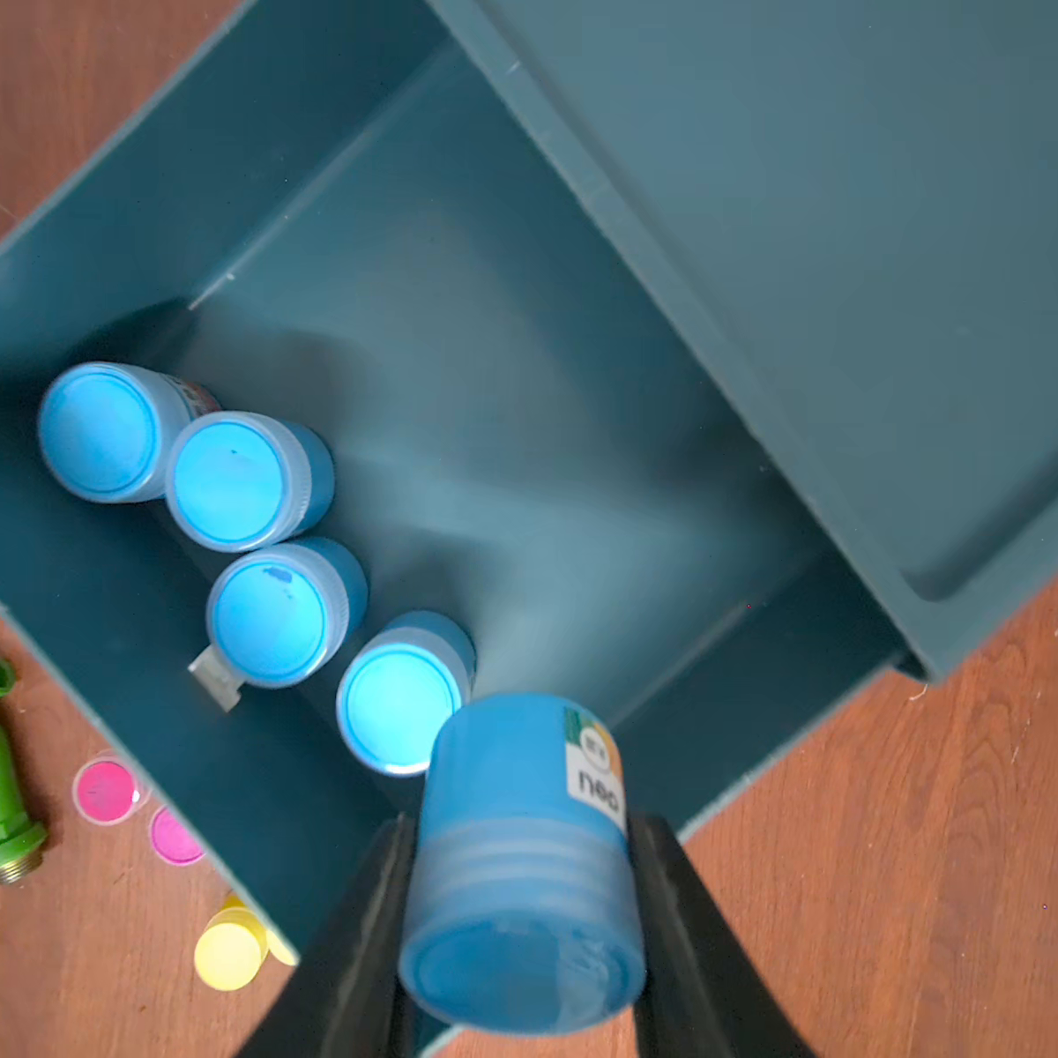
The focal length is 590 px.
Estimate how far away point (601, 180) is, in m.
0.110
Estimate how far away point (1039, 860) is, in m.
0.354
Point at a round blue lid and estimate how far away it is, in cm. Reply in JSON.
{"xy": [98, 431], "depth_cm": 17.5}
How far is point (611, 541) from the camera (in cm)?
22.2
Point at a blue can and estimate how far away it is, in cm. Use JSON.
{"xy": [521, 949], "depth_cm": 6.9}
